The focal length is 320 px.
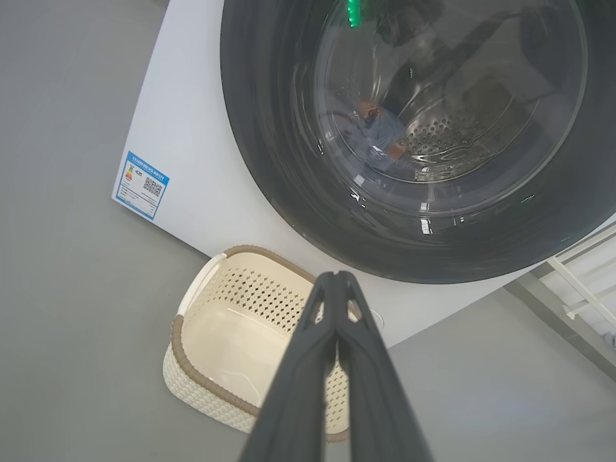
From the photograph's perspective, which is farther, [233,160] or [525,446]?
[525,446]

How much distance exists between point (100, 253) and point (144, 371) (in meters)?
0.194

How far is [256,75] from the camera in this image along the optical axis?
0.339m

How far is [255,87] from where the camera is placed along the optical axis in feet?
1.137

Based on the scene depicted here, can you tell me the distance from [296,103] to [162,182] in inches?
10.25

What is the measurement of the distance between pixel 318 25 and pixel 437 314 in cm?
47.4

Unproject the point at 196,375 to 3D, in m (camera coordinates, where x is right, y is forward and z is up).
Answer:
(-0.118, 0.351, -0.155)

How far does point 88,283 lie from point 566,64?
0.653 metres

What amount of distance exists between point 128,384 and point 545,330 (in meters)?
1.581

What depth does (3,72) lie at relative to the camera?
60.0 centimetres

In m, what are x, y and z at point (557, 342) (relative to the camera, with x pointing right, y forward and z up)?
(1.126, 1.292, -0.509)

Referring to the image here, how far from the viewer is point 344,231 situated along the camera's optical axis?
0.421 metres

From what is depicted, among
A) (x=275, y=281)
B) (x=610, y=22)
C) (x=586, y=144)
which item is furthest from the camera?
(x=275, y=281)

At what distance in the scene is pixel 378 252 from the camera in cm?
42.3

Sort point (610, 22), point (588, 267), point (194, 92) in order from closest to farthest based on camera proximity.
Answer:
point (610, 22), point (194, 92), point (588, 267)

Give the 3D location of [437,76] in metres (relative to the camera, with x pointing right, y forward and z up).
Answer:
(0.164, 0.378, 0.198)

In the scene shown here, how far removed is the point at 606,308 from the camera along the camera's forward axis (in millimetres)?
1336

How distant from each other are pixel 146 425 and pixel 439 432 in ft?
1.841

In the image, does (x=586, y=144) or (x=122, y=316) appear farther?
(x=122, y=316)

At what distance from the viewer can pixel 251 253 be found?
0.496 metres

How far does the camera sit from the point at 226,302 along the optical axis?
561 millimetres

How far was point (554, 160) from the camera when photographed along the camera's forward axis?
1.043 ft
